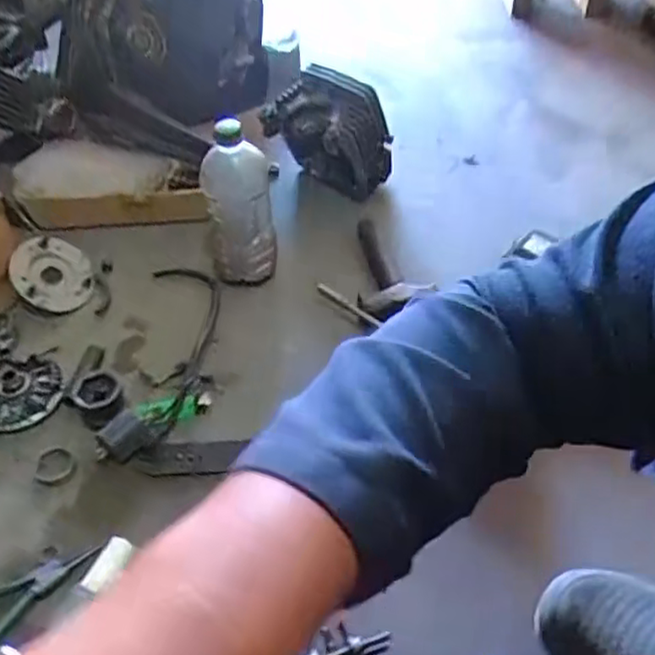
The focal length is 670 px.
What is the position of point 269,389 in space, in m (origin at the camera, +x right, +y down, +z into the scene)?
(-0.067, 0.071, 0.766)

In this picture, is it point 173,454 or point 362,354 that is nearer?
point 362,354

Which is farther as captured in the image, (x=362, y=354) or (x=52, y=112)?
(x=52, y=112)

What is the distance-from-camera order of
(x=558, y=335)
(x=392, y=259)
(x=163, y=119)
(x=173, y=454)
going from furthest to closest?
(x=392, y=259)
(x=163, y=119)
(x=173, y=454)
(x=558, y=335)

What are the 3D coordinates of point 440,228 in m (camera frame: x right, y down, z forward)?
(0.184, -0.161, 1.098)

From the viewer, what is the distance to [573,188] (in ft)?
3.447

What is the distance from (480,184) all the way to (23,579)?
0.795 metres

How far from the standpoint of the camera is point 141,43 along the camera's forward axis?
1.083 metres

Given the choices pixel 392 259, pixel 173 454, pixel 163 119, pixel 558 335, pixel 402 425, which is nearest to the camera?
pixel 402 425

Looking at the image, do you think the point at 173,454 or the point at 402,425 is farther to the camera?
the point at 173,454

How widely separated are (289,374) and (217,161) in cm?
26.2

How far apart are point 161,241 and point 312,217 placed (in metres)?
0.305

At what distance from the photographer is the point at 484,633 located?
1.932ft

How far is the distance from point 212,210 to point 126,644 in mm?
690

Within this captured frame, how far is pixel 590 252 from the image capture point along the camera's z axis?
0.288 m

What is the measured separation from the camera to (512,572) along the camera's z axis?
62.9 centimetres

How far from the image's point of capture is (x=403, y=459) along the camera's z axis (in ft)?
0.805

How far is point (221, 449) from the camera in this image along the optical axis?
716 millimetres

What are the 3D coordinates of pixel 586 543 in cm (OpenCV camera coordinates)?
(23.9, 19.9, 62.3)

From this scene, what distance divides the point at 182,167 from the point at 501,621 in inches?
30.51

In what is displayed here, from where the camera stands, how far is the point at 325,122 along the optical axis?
97.5 cm

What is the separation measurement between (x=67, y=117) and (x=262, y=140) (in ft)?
1.062

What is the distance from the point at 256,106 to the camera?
101.3cm
